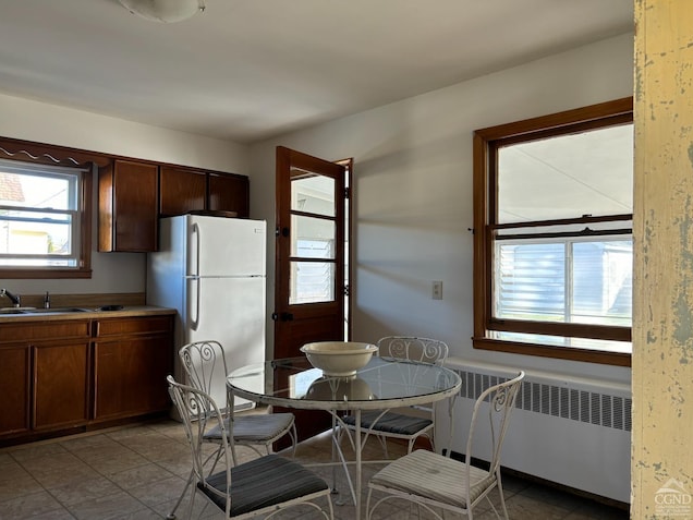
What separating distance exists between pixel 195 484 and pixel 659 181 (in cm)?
183

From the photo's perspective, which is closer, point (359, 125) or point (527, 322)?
point (527, 322)

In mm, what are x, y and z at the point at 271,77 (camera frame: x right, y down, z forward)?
(-491, -1197, 3275)

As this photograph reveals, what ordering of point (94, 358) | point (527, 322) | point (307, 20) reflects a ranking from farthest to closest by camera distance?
point (94, 358) → point (527, 322) → point (307, 20)

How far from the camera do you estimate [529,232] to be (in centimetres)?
307

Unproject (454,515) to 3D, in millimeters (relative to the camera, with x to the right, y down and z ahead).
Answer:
(539, 1268, 2473)

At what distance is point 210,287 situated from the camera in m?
4.03

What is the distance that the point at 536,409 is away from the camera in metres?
2.67

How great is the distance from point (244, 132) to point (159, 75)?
4.53 ft

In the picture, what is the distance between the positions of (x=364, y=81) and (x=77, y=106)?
2276 mm

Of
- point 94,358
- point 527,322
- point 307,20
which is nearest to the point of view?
point 307,20

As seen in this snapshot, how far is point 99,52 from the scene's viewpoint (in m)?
2.91

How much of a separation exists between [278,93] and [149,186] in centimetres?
151

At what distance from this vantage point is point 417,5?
7.80 feet

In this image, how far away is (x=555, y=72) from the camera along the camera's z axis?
9.52ft

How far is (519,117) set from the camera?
3056mm

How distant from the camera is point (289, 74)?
3.22m

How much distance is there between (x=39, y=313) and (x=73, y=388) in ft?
1.94

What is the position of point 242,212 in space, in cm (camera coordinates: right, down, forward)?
(-104, -48, 497)

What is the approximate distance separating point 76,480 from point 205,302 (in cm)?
152

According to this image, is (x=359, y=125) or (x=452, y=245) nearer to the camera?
(x=452, y=245)

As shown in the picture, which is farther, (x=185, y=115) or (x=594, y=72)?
(x=185, y=115)

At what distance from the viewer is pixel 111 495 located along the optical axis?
105 inches
